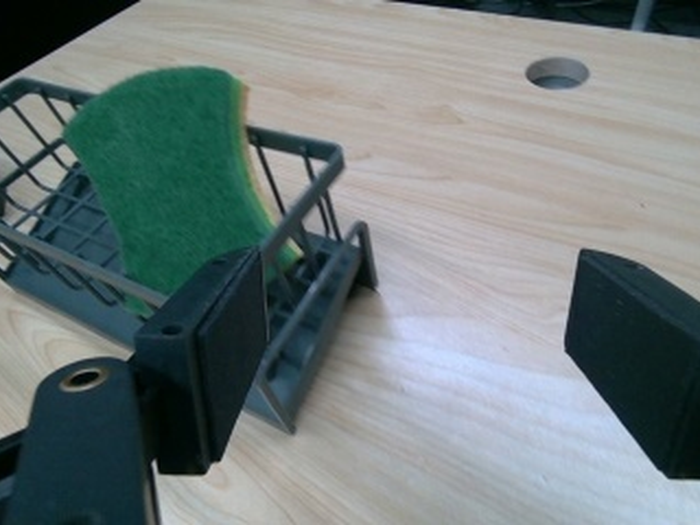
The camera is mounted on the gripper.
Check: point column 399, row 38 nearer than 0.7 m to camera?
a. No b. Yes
b.
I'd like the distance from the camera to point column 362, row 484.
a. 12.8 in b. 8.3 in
b.
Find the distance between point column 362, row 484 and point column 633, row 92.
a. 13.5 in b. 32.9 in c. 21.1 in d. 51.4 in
a.
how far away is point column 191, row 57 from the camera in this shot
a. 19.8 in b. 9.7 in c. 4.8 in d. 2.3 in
a.
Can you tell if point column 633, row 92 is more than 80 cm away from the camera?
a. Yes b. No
b.
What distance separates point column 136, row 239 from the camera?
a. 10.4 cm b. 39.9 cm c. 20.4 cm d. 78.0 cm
c.
